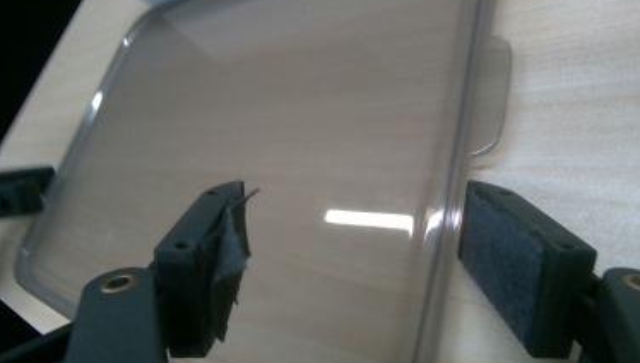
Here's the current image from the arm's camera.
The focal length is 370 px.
pixel (476,120) depth beyond pixel (170,271):
6.2 cm
pixel (454,168) depth beyond pixel (575,286):
3.8 cm
pixel (148,196) depth beyond pixel (601,117):
11.7 cm
depth reading for pixel (601,199):
9.7 cm
